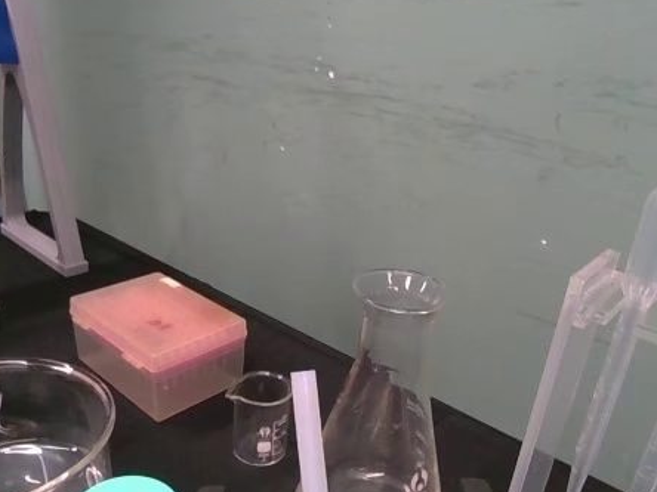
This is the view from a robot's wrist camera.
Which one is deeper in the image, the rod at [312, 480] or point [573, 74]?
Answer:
Farther: point [573, 74]
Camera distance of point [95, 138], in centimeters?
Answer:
Point [95, 138] sits about 122.9 cm away.
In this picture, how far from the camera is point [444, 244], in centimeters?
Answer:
It's about 73.1 cm away.
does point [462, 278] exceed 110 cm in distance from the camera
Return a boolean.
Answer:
false
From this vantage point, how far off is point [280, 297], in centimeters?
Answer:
It's roughly 96.0 cm from the lens.
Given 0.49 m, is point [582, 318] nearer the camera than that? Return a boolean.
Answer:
true
